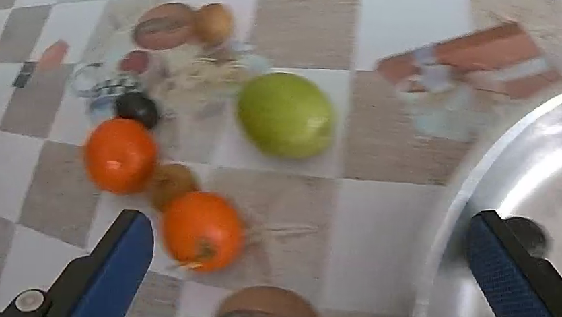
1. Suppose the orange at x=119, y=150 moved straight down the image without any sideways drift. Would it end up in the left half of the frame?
yes
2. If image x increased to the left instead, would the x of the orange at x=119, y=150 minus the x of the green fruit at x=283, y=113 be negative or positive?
positive
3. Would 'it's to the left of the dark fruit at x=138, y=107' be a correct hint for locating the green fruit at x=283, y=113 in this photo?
no
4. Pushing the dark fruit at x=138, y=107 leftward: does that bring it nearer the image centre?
no
